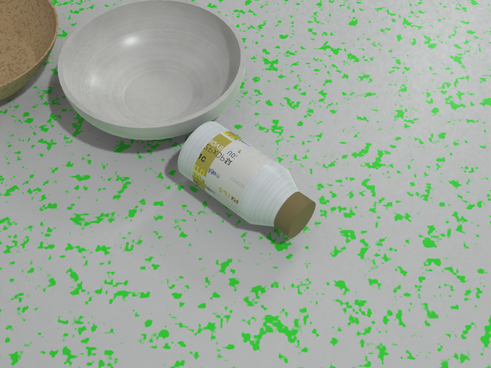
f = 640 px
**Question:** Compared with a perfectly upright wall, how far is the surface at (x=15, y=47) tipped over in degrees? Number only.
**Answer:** 90

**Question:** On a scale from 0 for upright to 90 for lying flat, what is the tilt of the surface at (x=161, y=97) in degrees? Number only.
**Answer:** 90

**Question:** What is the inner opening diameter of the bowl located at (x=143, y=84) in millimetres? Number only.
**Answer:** 139

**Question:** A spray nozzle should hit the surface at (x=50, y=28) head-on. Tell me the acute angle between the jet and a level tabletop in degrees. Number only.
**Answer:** 35

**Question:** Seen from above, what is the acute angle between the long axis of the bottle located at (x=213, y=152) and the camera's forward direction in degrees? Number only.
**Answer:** 49

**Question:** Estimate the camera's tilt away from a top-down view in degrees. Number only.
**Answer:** 36

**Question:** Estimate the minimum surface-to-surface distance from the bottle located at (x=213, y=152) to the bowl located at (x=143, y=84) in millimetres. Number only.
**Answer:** 6

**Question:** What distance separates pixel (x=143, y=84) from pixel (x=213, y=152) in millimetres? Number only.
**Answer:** 133

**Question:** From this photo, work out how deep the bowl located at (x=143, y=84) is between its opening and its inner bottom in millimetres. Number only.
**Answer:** 42

